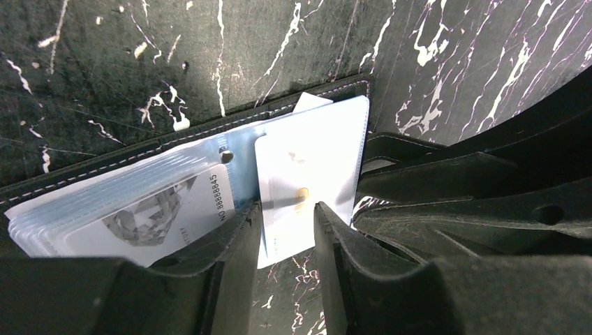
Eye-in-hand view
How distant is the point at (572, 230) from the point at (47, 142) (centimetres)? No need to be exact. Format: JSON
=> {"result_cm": 18}
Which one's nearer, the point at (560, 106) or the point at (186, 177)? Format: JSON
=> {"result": "point at (186, 177)"}
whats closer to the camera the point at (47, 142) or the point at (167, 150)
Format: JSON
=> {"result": "point at (47, 142)"}
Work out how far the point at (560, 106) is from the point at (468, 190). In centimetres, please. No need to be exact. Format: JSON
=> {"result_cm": 5}
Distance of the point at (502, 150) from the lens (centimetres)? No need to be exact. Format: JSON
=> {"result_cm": 14}
